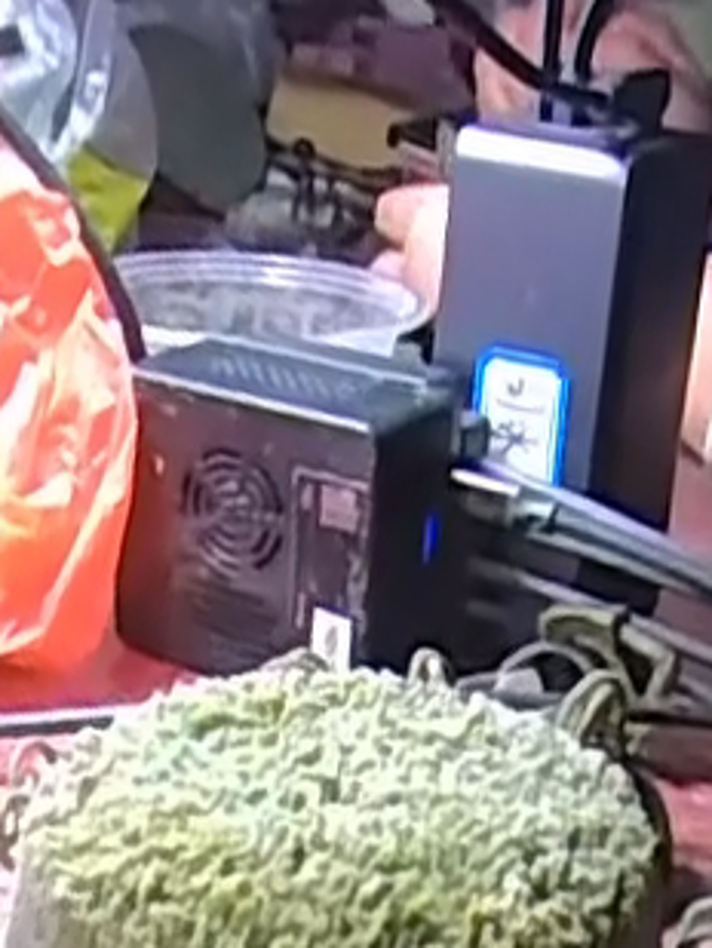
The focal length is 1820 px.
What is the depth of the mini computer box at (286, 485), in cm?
44.1
